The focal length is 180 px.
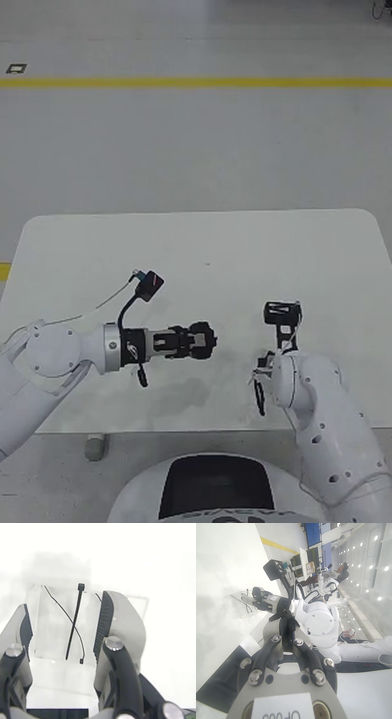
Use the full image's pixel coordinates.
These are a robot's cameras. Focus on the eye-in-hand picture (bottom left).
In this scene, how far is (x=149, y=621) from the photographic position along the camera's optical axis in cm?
19.6

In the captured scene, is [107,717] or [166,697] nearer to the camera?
[107,717]

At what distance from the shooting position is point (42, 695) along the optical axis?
21.4 cm

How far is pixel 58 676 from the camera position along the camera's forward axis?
8.17 inches

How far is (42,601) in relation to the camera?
0.176 metres

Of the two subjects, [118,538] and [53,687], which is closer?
[118,538]

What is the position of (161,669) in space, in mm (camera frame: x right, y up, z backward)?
(65, -51, -217)

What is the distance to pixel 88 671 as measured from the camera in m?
0.209

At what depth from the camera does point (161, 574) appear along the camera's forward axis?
18.1cm

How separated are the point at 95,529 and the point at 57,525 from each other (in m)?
0.035

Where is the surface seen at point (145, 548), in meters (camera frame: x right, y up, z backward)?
(0.043, 0.069, -0.170)

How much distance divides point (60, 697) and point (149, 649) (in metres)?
0.117

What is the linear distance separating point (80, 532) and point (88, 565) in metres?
0.031

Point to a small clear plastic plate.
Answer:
(56, 641)

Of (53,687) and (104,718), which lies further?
(53,687)

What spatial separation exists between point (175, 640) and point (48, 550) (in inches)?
6.32

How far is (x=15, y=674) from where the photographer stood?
75mm

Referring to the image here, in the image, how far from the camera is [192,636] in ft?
0.678
